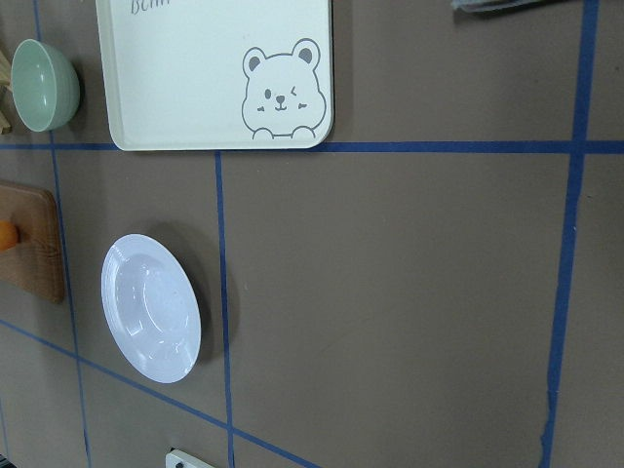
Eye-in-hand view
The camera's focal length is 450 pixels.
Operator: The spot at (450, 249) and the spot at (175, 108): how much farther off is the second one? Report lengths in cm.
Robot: 17.0
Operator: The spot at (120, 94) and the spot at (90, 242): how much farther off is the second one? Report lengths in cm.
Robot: 11.6
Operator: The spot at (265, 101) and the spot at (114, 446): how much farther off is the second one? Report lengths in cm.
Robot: 33.8
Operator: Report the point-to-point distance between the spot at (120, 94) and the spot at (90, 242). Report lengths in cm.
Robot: 26.6
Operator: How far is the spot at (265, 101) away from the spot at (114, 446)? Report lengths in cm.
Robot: 72.3
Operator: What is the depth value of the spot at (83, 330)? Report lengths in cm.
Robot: 83.2
